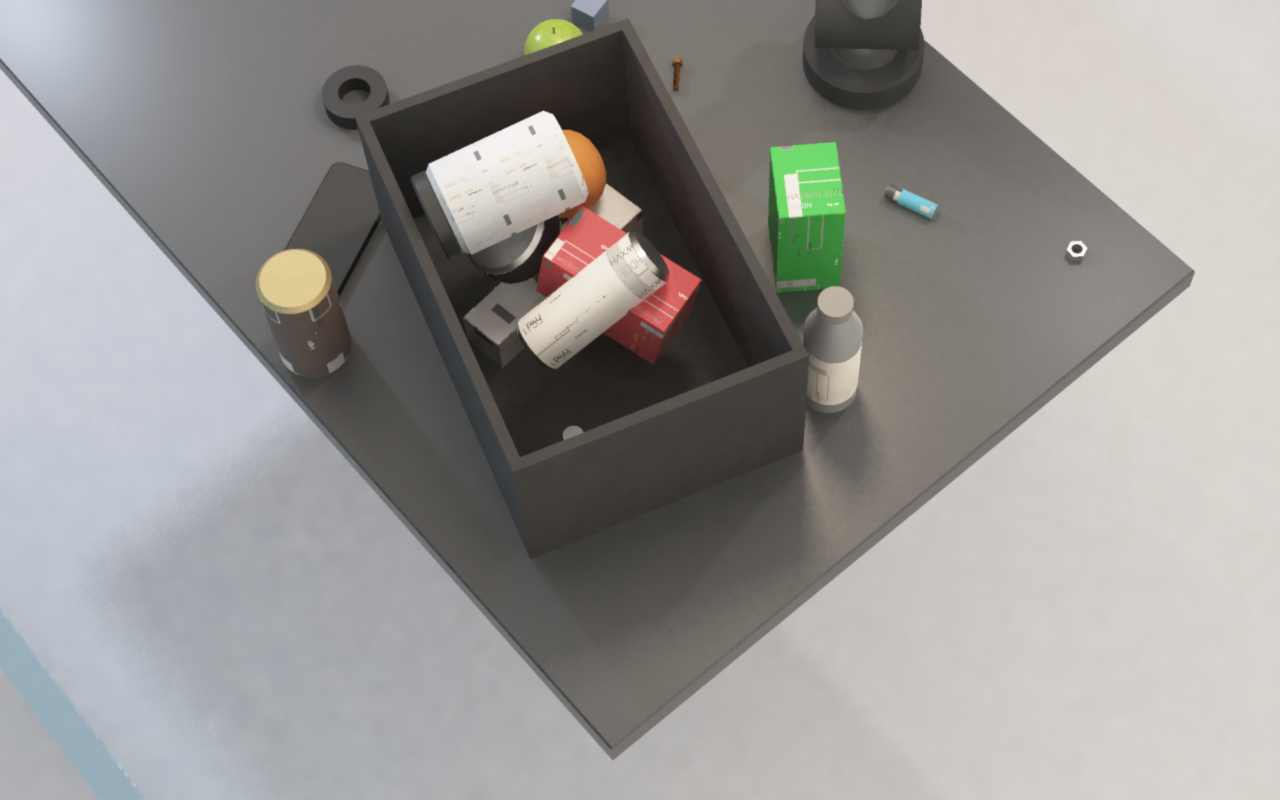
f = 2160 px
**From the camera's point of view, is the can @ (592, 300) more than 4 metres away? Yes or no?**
No

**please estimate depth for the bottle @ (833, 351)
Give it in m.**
It's roughly 1.83 metres from the lens.

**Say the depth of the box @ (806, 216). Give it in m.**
Estimated at 1.88 metres.

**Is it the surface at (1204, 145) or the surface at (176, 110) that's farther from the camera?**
It's the surface at (1204, 145).

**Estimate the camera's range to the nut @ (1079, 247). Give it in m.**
Maybe 1.99 metres.

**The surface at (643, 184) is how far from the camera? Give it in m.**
It's roughly 2.04 metres from the lens.

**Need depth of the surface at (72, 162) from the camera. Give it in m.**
Looks like 3.00 metres.

